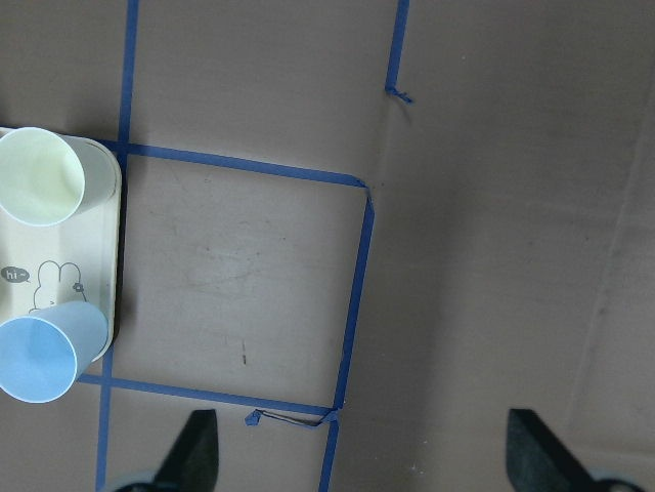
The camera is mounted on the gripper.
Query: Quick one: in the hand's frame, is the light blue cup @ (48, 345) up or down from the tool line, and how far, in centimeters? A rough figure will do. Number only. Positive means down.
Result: 7
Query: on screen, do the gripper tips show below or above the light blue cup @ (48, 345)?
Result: Below
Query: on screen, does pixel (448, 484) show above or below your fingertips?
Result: Below
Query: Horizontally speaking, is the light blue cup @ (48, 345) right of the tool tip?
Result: No
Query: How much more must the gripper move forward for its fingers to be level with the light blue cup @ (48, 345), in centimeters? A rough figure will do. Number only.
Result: 29
